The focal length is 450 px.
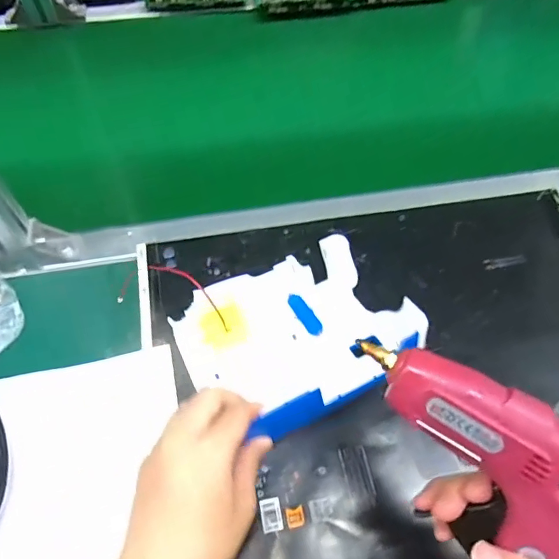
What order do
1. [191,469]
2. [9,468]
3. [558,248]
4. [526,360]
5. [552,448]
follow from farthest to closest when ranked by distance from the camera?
[558,248]
[526,360]
[9,468]
[191,469]
[552,448]

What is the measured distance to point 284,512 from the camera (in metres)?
0.374

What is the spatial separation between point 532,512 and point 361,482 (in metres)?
0.176

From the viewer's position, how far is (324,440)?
0.399 metres

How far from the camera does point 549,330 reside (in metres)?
0.462

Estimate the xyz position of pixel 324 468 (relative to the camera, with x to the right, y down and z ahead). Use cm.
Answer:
(3.9, 16.2, 39.0)

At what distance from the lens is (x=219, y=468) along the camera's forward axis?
278 millimetres

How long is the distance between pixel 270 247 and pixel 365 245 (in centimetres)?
10.4

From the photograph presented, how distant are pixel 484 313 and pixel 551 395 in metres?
0.096

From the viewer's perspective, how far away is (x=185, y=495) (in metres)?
0.264

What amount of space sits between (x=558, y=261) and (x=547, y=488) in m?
0.338

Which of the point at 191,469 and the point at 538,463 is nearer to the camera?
the point at 538,463

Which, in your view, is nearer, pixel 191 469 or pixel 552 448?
pixel 552 448

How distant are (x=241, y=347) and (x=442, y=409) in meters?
0.206

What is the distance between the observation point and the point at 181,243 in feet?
1.626

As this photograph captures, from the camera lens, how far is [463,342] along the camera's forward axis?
1.497ft

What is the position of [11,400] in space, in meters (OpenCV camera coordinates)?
(-0.234, 0.105, 0.396)

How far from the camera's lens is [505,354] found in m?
0.449

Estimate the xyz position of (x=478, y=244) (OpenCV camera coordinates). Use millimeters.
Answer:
(222, -39, 507)

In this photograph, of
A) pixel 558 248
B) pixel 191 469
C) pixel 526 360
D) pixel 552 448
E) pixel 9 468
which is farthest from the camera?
pixel 558 248

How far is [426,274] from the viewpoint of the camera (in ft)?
1.611

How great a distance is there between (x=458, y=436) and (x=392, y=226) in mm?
309

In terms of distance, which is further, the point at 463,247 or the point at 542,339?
the point at 463,247
